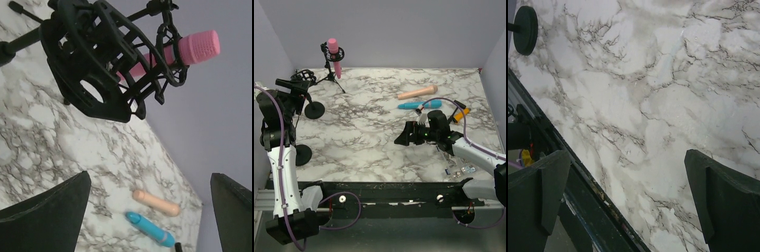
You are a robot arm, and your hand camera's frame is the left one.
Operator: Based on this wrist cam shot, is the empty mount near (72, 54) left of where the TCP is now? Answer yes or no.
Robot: yes
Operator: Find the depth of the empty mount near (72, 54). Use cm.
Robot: Roughly 15.3 cm from the viewpoint.
